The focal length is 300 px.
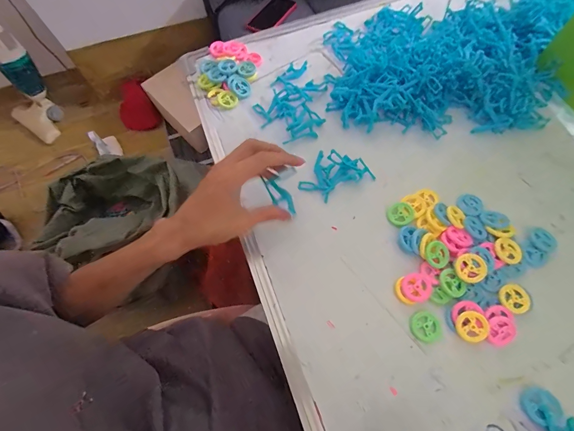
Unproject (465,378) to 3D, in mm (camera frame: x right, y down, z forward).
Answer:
(176, 160, 292)

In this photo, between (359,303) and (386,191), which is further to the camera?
(386,191)

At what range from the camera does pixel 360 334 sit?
12.35 inches

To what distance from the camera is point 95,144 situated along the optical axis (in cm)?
106.1

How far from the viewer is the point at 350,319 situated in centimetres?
32.1

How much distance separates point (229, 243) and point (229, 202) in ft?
0.185

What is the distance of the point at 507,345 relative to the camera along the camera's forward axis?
0.298 meters

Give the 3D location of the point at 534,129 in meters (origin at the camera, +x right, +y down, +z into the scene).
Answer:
(0.335, -0.117, 0.401)

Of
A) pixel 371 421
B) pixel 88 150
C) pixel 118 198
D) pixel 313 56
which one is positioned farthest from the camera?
pixel 88 150

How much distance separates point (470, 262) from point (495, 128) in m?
0.205

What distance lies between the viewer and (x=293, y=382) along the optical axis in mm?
300

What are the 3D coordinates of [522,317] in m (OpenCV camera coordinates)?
(0.243, 0.106, 0.306)

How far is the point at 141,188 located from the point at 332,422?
0.735 m

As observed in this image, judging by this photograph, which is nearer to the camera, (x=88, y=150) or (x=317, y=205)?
(x=317, y=205)

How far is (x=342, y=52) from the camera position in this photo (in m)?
0.480

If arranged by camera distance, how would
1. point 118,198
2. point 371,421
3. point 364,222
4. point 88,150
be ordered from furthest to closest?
1. point 88,150
2. point 118,198
3. point 364,222
4. point 371,421

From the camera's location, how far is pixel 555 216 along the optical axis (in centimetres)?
35.6

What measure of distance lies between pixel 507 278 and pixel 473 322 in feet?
0.237

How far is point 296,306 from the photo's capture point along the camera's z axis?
326mm

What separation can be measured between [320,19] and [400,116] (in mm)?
246

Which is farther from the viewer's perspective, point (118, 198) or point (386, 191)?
point (118, 198)

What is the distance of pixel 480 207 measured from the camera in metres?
0.357

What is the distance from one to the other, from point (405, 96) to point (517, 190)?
0.184 metres
